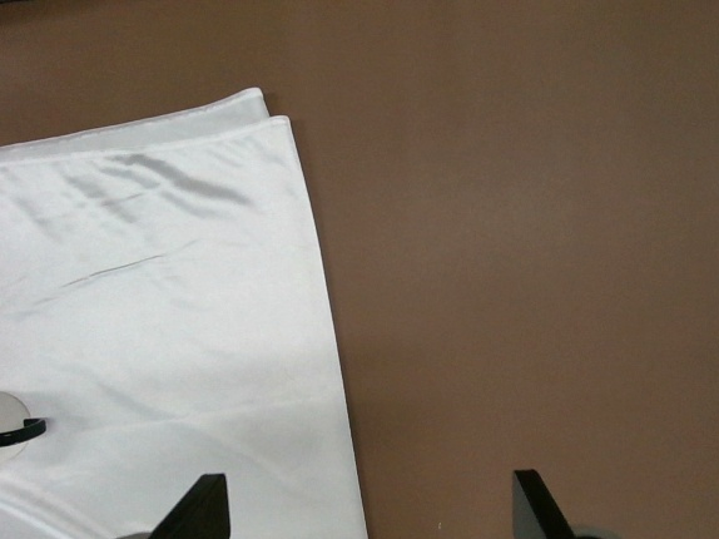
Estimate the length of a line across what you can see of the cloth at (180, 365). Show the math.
Actual span: about 41.0 cm
Edge pixels: (12, 393), (334, 341)
Apparent span = sqrt((334 - 12)^2 + (393 - 341)^2) = 326 px
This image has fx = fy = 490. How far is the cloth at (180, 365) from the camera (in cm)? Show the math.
Depth = focal length * actual span / apparent span = 490 * 41.0 / 326 = 61.6 cm
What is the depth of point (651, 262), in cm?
58.9
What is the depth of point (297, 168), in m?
0.577
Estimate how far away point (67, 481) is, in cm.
60.6
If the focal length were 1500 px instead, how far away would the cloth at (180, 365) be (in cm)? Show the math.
Depth = focal length * actual span / apparent span = 1500 * 41.0 / 326 = 188.7 cm
